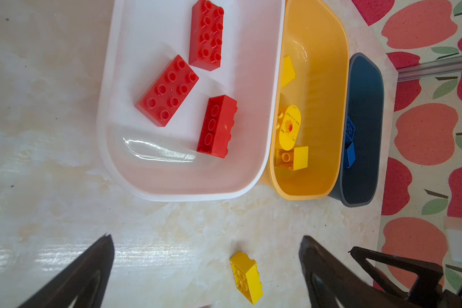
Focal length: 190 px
In a horizontally flipped copy of this photo, which side would the blue lego located at (350, 146) be on compared with the long red studded plastic brick located at (218, 122), right or left? -> left
Does the red lego located at (159, 104) fall short of being as close to the camera as the blue lego located at (350, 146)? -> no
For a viewer looking at a mirror reflection of this photo, which item sits on the left-hand side, the long red studded plastic brick located at (218, 122) or the blue lego located at (350, 146)? -> the blue lego
If you were aiming the camera, would you swing it right or left to put the white tub located at (153, 162) dead centre? -> left
